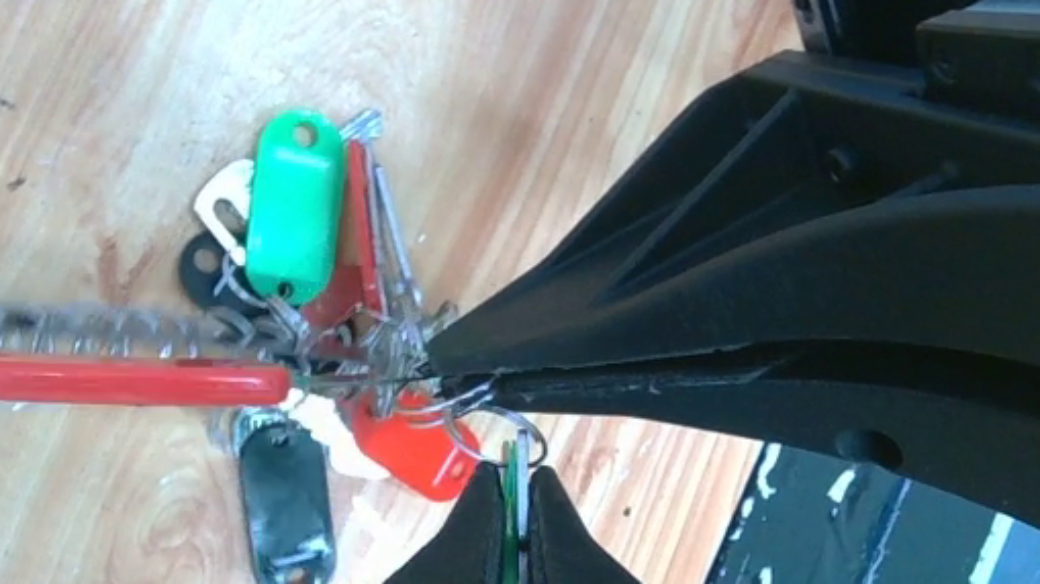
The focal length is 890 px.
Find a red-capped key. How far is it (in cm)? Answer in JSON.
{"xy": [407, 450], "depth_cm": 23.9}
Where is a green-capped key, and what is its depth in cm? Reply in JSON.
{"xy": [295, 229], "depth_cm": 21.8}
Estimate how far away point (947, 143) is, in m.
0.110
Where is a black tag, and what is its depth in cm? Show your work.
Position in the image: (280, 511)
Opposite edges: (243, 510), (330, 496)
Size in the image = √((330 - 243)² + (510 - 496)²) = 88 px
Real size ≈ 2.2 cm
Distance = focal length × real size / size in the image = 890 × 2.2 / 88 = 22.3 cm
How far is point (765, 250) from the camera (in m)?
0.119
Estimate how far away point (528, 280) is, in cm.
16.5
